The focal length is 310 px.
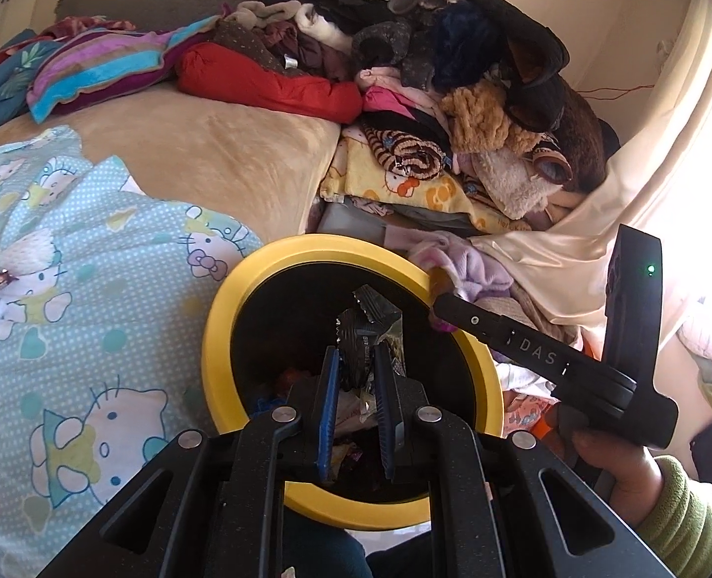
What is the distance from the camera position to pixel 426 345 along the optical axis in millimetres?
339

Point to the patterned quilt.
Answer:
[82, 326]

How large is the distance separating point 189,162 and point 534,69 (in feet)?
2.465

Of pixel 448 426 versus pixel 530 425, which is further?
pixel 530 425

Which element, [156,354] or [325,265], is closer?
[156,354]

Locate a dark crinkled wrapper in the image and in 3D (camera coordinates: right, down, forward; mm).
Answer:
[370,321], at (6, 14, 128)

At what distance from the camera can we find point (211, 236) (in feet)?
0.925

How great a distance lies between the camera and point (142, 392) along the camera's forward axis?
0.164m

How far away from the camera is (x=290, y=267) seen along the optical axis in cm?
27.6

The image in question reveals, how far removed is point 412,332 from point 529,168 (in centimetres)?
64.9

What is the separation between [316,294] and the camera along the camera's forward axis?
12.17 inches

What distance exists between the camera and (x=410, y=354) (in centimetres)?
35.1

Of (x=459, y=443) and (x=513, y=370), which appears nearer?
(x=459, y=443)

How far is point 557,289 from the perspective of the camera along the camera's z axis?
661 millimetres

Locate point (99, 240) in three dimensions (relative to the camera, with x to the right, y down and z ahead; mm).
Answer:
(-239, -44, 207)

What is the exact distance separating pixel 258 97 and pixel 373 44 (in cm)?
33.0

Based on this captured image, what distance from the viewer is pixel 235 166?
0.399 meters

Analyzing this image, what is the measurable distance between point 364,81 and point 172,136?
21.51 inches

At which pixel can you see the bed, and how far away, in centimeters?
[216,153], 40.9 centimeters

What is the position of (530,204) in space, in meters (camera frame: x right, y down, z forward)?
(0.469, -0.225, 0.699)
